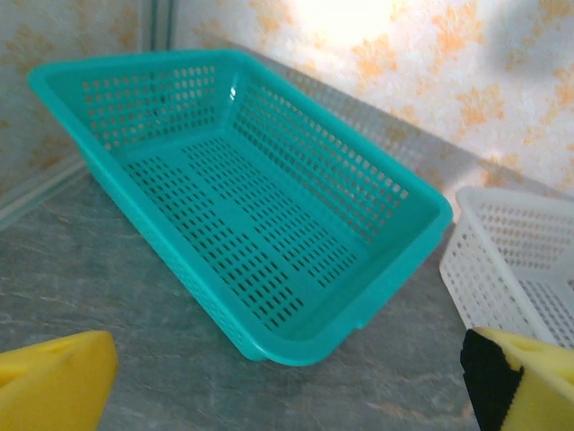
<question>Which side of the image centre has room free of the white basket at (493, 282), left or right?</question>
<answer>left</answer>
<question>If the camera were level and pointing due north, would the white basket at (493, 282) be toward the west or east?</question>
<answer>east</answer>
